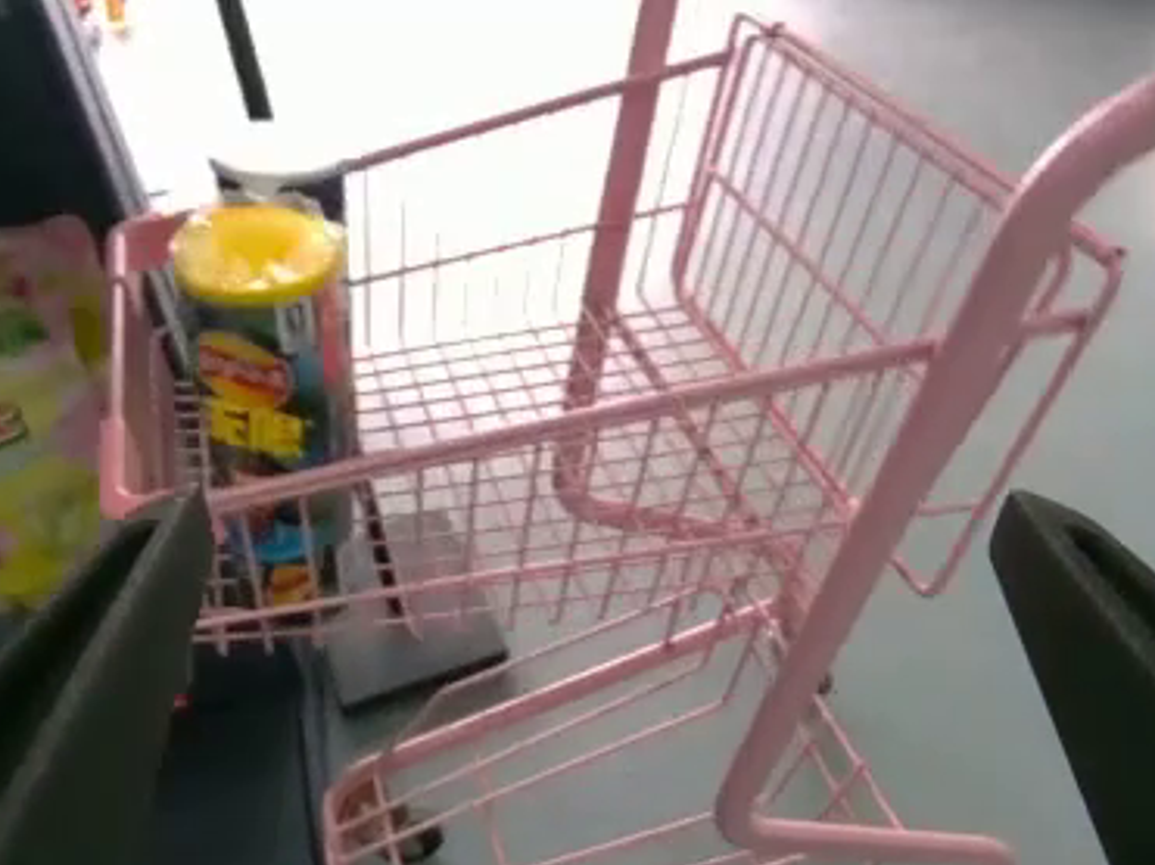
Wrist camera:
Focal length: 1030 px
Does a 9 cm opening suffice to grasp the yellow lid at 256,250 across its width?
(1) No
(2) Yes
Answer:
(2) Yes
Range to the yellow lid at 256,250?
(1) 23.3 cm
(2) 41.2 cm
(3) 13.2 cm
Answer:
(2) 41.2 cm
